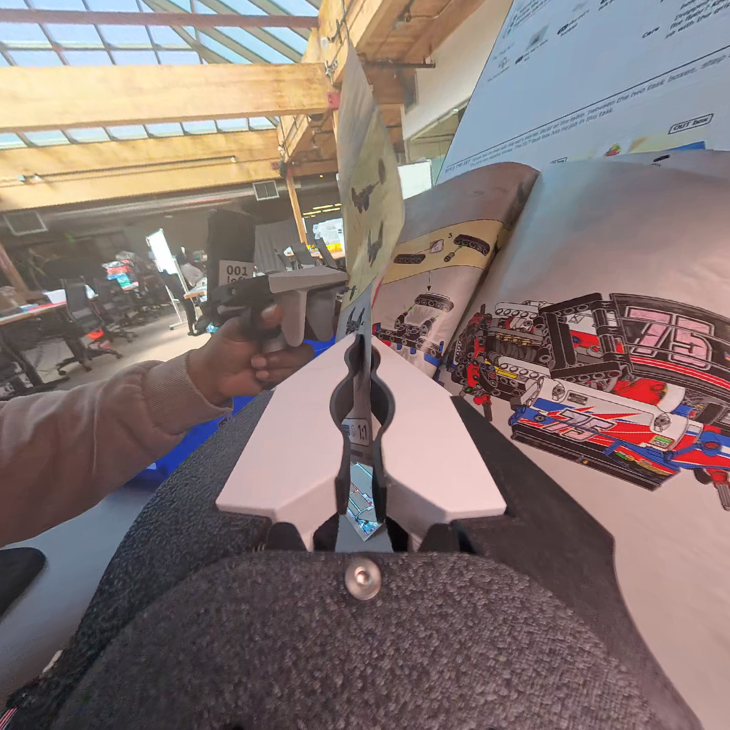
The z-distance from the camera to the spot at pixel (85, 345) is 4.362 meters.
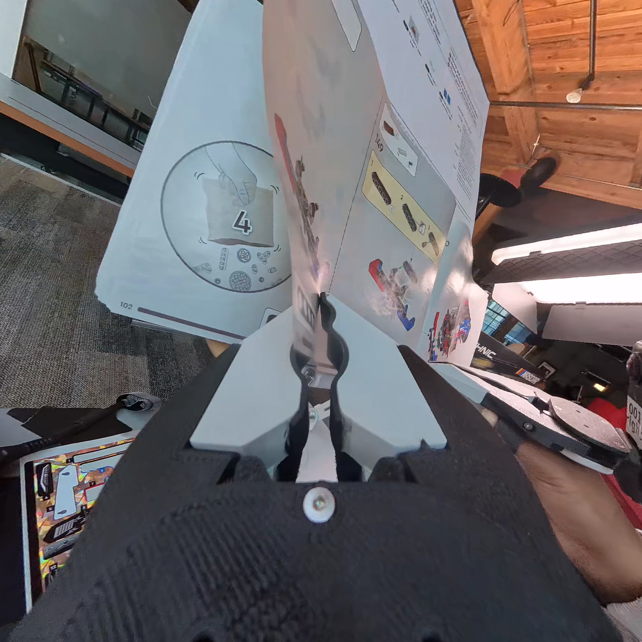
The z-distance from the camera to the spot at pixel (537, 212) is 3.626 meters.
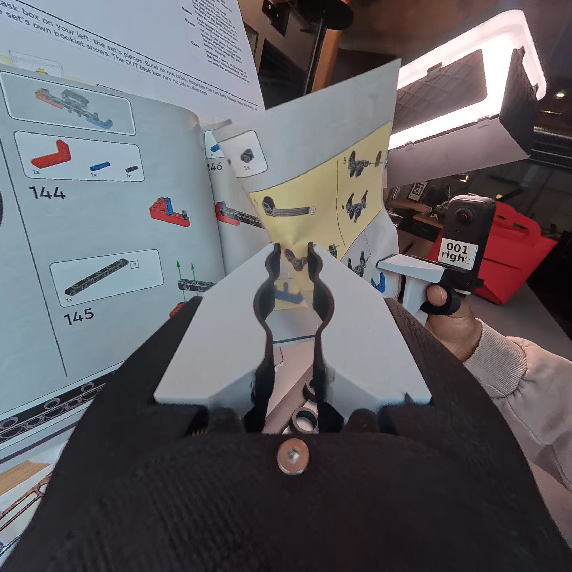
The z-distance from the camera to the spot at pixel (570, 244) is 3.321 meters.
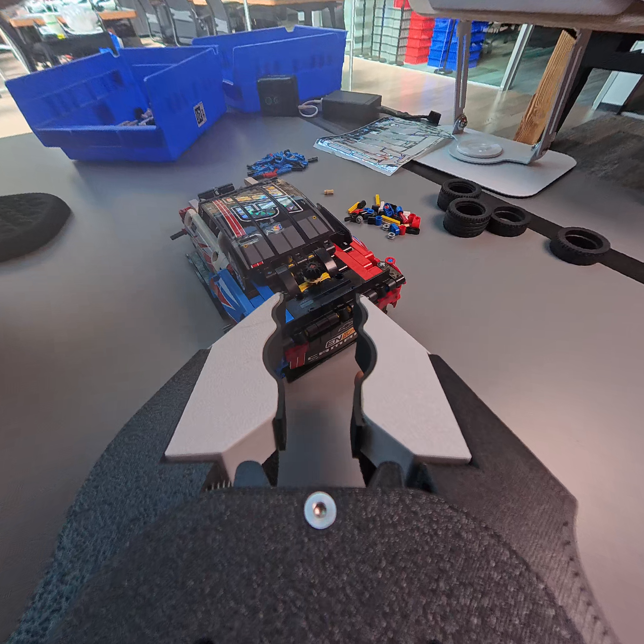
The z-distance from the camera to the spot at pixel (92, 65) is 0.486 meters.
